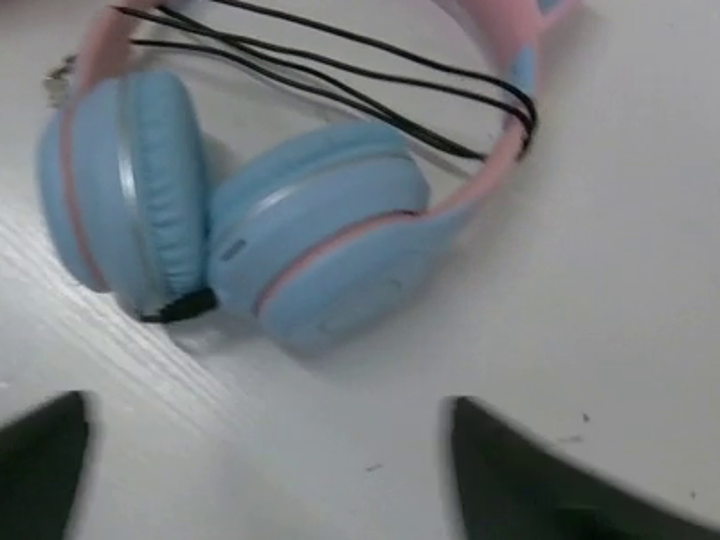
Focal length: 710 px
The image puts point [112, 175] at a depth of 8.6 inches.
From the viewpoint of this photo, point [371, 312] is 10.3 inches away.
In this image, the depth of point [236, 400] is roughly 11.1 inches.
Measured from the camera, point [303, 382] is 11.3 inches away.
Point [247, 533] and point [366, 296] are 4.3 inches apart.
